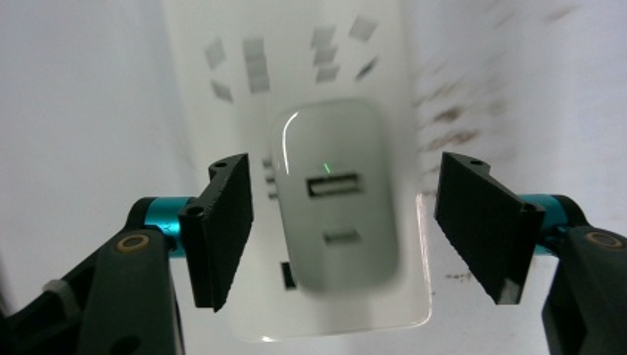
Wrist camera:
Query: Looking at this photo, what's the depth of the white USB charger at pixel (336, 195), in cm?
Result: 12.6
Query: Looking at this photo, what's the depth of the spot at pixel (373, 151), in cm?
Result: 12.3
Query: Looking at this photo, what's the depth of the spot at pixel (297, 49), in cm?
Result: 11.9
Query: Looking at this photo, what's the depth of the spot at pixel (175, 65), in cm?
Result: 14.8
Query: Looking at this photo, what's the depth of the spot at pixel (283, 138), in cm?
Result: 12.4
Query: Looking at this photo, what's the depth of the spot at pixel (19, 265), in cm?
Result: 17.1
